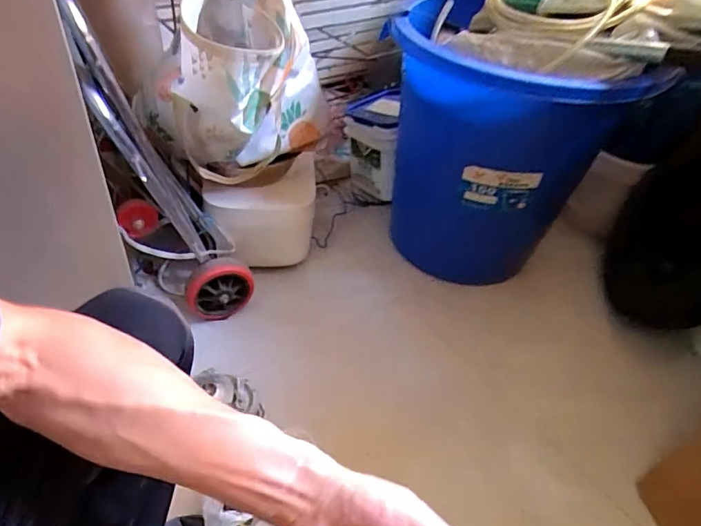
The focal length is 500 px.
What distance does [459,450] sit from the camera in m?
0.935

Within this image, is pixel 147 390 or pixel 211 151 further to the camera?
pixel 211 151

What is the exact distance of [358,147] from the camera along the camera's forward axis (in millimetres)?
1323

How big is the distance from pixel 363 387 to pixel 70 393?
0.710 metres

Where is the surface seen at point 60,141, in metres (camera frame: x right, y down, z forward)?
(-0.350, -0.146, 0.566)

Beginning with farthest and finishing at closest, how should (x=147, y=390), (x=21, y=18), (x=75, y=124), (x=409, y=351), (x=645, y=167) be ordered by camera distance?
(x=645, y=167) > (x=409, y=351) > (x=75, y=124) > (x=21, y=18) > (x=147, y=390)

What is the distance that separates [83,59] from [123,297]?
1.258ft

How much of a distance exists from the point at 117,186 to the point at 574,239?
108.0 cm

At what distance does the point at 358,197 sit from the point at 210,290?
0.622 metres

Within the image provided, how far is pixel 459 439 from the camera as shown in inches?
37.28

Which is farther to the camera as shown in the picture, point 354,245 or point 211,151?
point 354,245

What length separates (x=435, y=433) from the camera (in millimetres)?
949

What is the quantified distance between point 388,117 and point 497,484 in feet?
2.823

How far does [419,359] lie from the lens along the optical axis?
1.031m

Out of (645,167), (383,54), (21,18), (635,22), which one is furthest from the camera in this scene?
(383,54)

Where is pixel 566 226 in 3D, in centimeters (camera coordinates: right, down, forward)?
(53.2, -9.0, 132.7)

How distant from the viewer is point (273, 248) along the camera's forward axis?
3.461ft

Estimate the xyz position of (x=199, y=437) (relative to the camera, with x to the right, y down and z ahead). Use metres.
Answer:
(-0.108, 0.124, 0.339)

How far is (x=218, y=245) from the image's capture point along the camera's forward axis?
0.961 meters

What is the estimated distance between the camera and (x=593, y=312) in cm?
122.4

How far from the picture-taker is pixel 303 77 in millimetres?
953

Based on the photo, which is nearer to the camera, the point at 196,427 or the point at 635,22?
the point at 196,427

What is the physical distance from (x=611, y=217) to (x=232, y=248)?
2.987ft
